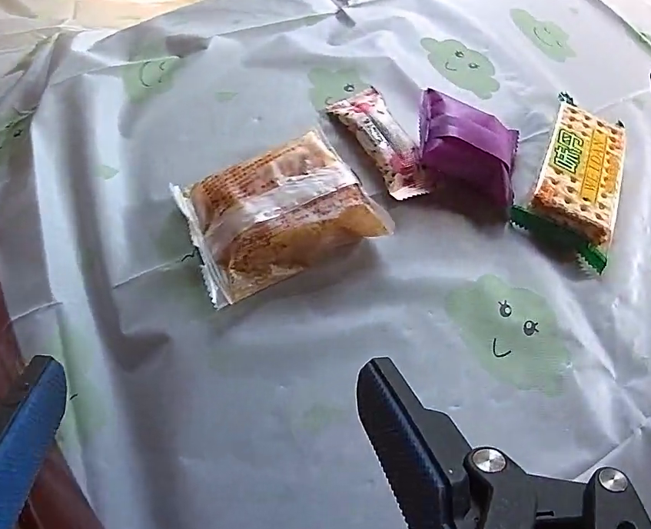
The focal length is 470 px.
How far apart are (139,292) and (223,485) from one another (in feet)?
0.325

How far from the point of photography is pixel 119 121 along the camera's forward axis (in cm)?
26.6

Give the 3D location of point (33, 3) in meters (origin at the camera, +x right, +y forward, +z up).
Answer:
(-0.402, 0.508, 0.382)

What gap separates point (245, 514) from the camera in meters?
0.164

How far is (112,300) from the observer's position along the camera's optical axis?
21.0 cm

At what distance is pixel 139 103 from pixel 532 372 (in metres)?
0.272

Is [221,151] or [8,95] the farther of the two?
[8,95]

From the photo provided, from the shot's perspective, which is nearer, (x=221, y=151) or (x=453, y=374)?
(x=453, y=374)

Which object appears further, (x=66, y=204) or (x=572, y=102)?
(x=572, y=102)

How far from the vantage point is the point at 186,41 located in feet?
0.997

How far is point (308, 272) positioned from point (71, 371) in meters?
0.120

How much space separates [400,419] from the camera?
94 mm

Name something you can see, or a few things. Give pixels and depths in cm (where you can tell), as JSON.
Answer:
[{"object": "thin pink stick pack", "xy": [380, 140], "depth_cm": 24.4}, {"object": "purple packet", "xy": [464, 148], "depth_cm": 22.3}, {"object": "clear-wrapped orange cake", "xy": [280, 221]}, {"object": "cloud-print tablecloth", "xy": [506, 344], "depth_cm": 20.0}, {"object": "yellow-green cracker pack", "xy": [579, 178], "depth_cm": 22.7}]

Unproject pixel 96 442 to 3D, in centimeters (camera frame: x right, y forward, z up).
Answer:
(-9.5, 17.8, -8.0)

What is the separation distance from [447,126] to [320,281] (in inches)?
3.93

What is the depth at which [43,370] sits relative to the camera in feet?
0.307

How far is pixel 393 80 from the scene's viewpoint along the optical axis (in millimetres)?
288

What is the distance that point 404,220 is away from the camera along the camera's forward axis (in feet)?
0.766
